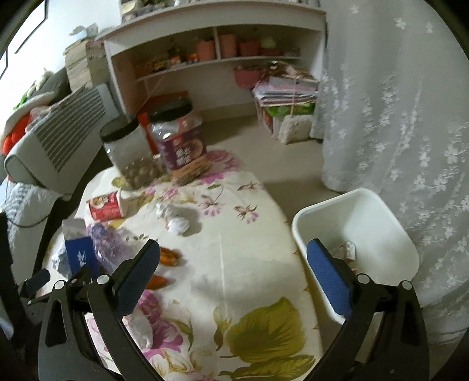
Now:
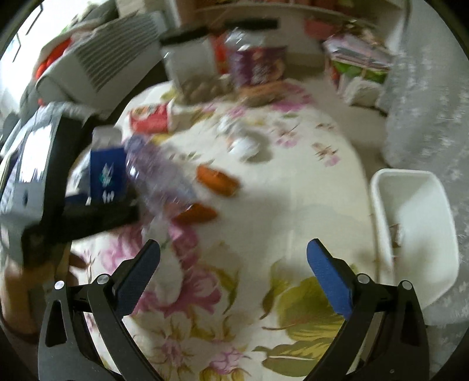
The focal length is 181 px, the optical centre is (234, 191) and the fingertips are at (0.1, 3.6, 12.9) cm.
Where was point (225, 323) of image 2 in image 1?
[191, 357]
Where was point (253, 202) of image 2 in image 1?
[191, 267]
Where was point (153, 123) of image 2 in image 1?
[108, 211]
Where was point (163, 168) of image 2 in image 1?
[122, 249]
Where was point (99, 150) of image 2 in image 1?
[70, 239]
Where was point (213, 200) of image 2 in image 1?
[162, 270]
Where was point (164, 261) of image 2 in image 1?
[136, 318]
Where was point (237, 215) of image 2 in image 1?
[181, 278]
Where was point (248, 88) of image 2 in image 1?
[176, 170]
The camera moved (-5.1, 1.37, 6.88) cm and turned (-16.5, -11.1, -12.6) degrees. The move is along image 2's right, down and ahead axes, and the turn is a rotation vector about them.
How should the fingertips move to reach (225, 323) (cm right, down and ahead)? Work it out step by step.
In image 1: (191, 357)
Lens distortion: too large to triangulate
Estimated depth ≈ 15.1 cm
Right of the camera ≈ -1.0 cm
Down from the camera ≈ 13.7 cm
Offset = (right, down, depth) - fingertips = (-1.0, 13.7, 15.1) - (0.1, 3.6, 12.9) = (-1.1, 10.1, 2.2) cm
Is that point where the fingertips would close? no
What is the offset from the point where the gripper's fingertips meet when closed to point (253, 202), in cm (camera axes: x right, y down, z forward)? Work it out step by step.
In image 1: (191, 267)
Lens distortion: too large to triangulate
Estimated depth ≈ 21.4 cm
Right of the camera = (x - centre x) × depth / focal length = (253 - 234) × 21.4 / 181 = 2.2 cm
Down from the camera = (y - centre y) × depth / focal length = (202 - 191) × 21.4 / 181 = 1.3 cm
Offset = (right, down, depth) - fingertips = (2.2, 1.3, 21.4) - (0.1, 3.6, 12.9) = (2.1, -2.3, 8.5) cm
Is that point where the fingertips would close? no
